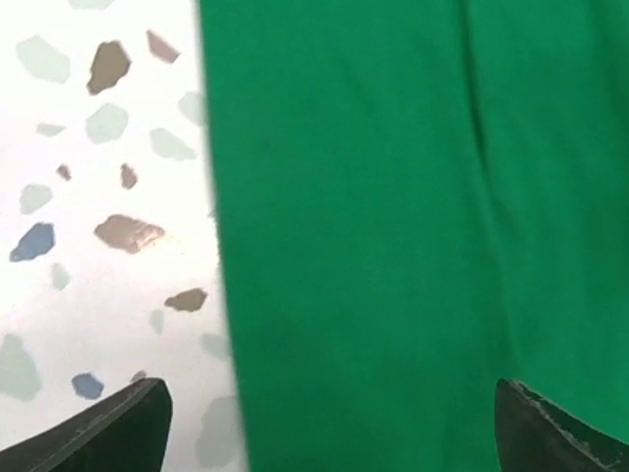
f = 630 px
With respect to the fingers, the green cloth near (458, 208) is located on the right.
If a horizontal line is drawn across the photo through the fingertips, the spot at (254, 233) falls above it.
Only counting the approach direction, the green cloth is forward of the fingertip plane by 4.1 inches.
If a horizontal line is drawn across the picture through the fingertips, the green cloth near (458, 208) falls above it.
